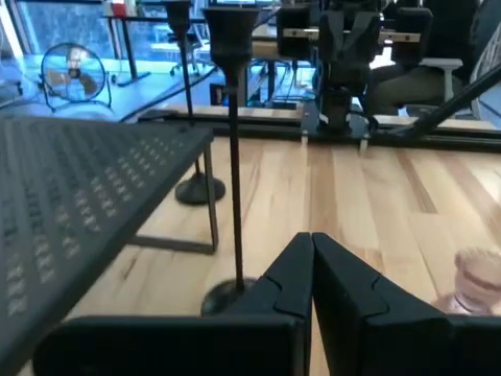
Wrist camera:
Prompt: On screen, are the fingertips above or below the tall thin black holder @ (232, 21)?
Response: In the picture, the fingertips are below the tall thin black holder @ (232, 21).

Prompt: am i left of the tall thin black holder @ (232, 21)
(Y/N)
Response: N

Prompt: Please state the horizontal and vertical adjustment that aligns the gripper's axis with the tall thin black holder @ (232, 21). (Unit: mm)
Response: Move 40 mm to the left and 82 mm up.

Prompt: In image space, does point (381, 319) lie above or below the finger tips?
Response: In the camera image, point (381, 319) is below the finger tips.

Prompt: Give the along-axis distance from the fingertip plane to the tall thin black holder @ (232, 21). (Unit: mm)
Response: That'd be 124 mm.

